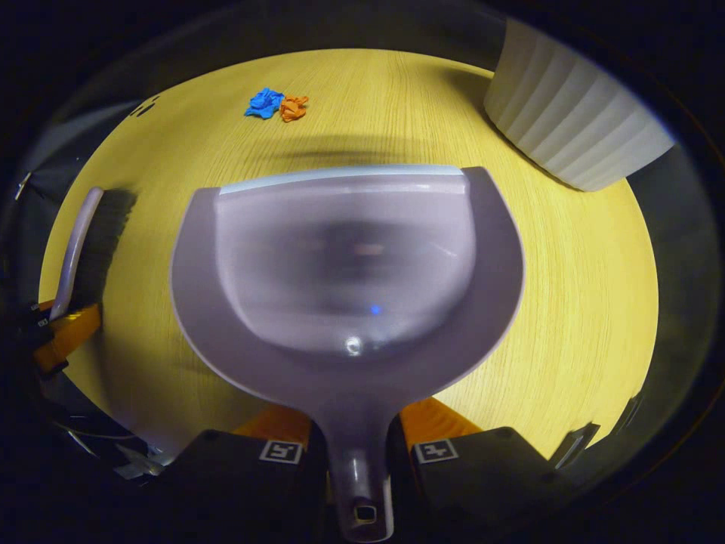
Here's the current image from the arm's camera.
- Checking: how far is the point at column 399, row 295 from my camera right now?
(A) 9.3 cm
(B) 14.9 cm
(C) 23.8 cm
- (B)
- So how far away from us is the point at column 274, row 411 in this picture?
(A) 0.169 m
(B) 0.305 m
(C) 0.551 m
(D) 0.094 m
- (D)
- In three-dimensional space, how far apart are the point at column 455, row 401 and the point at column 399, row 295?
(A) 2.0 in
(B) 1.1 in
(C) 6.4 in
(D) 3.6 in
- (D)
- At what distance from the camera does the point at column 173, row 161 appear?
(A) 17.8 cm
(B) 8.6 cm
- (A)
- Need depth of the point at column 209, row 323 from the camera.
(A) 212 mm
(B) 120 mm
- (B)
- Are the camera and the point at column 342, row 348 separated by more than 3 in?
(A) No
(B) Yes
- (B)
